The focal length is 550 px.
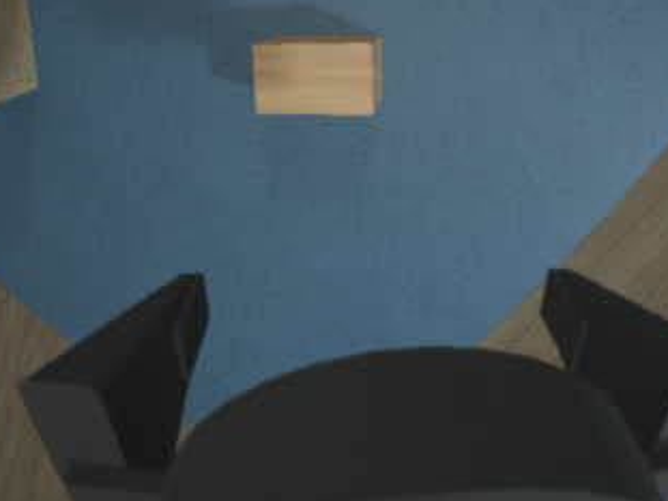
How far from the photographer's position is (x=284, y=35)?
0.824 feet

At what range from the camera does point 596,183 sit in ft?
0.835

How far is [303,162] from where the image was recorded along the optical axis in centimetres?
28.0

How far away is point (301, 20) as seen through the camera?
0.808 feet

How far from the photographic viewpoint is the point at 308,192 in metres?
0.287

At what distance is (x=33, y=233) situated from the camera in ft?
1.110

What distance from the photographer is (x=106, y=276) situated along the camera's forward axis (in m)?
0.341

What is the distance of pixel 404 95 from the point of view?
0.254 meters
